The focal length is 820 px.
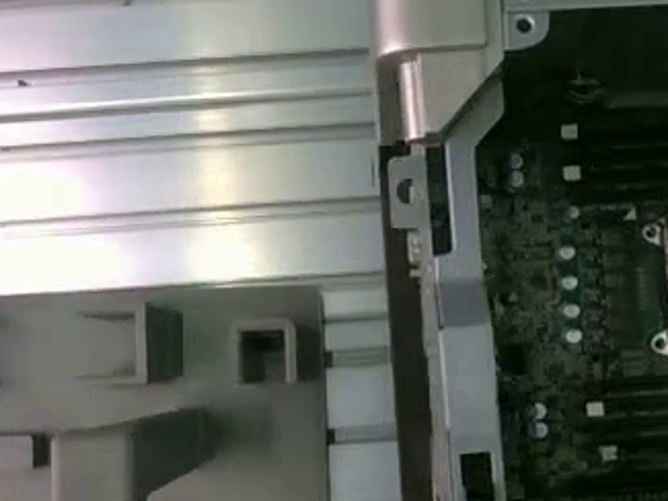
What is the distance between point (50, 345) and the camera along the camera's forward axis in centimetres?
42.7

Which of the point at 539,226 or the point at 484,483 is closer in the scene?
the point at 484,483

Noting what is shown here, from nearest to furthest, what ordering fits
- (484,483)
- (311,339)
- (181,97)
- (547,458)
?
1. (484,483)
2. (547,458)
3. (311,339)
4. (181,97)

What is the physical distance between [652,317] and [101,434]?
26.6 centimetres

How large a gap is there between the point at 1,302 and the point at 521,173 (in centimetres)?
27.3

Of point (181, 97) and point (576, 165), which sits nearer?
point (576, 165)

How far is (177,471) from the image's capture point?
0.369 meters

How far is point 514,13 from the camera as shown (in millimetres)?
266

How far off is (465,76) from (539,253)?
161 mm

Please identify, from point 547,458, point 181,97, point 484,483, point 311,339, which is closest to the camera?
point 484,483

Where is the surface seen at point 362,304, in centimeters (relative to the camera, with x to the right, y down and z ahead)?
(1.6, 2.9, 42.4)

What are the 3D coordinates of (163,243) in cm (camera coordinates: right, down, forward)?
(-8.8, -0.3, 43.6)

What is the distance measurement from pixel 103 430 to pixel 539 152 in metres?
0.247

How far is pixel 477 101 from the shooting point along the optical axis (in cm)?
27.5

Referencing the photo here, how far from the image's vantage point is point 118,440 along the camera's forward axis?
0.280 m

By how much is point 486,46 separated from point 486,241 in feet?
0.516

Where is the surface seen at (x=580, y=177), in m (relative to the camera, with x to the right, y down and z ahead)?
(0.124, -0.036, 0.401)

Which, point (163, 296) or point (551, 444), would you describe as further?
point (163, 296)

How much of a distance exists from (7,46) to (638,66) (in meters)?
0.324

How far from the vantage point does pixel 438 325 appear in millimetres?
257

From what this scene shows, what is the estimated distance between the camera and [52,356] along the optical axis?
426 millimetres

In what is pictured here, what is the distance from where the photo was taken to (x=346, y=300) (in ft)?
1.395

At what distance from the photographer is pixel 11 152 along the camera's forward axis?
0.449 meters
